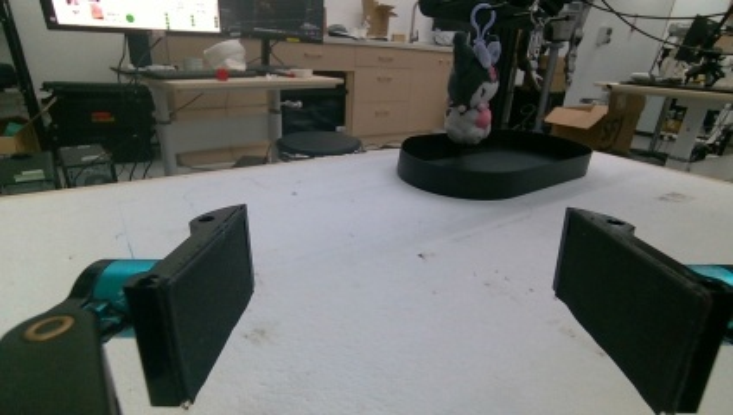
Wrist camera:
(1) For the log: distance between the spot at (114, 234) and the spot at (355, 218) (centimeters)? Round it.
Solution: roughly 20 cm
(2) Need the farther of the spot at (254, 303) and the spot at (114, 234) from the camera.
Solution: the spot at (114, 234)
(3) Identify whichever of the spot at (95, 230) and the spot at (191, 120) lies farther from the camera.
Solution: the spot at (191, 120)
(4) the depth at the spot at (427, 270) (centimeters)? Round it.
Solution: roughly 27 cm
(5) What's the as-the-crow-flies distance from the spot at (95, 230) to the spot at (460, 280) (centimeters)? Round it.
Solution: roughly 29 cm
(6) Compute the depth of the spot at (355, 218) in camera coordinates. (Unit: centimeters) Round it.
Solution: roughly 36 cm
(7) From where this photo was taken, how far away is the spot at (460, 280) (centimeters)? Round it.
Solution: roughly 26 cm
